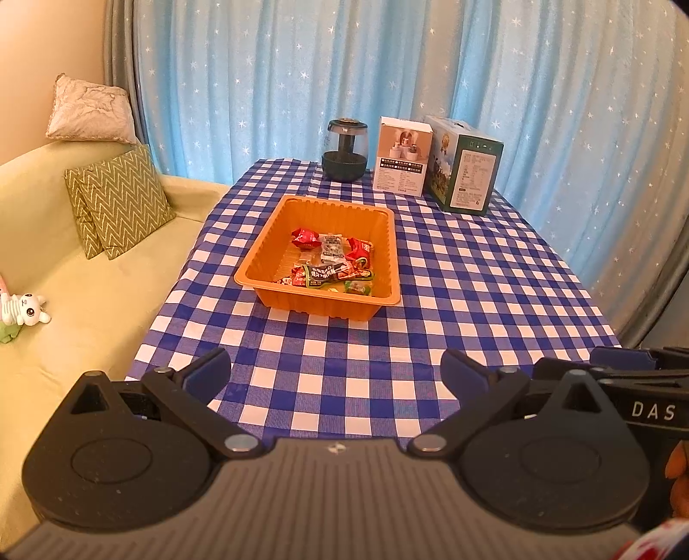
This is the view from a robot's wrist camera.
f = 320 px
### If something struck the green box at <465, 158> on its right as seen in the photo, would the green box at <465, 158> move toward the middle or the edge of the frame?
1) the edge
2) the middle
2

### For a grab at the centre of this view, which way would the grab be too far relative to the zigzag-patterned cushion at <120, 189>, right or left?
1) right
2) left
1

### Would a person facing the camera need to reach to their left to get the pale cushion at <87, 111>?
1) yes
2) no
2

### For a narrow frame that holds only half the photo, right or left, which half should go in so the zigzag-patterned cushion at <120, 189> is excluded?
1) left
2) right
2

